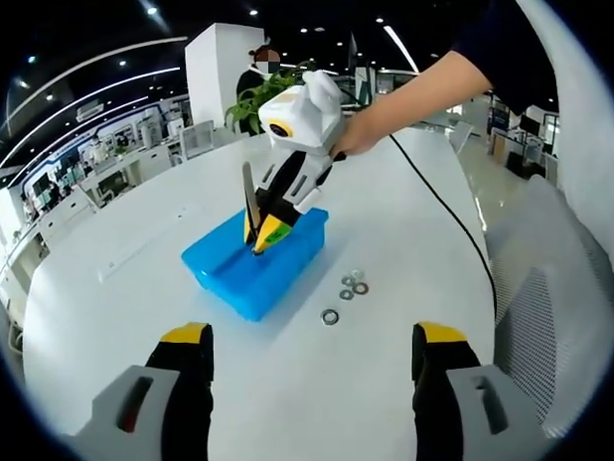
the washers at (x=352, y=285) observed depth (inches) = 9.4
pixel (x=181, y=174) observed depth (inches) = 28.2
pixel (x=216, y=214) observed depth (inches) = 16.0
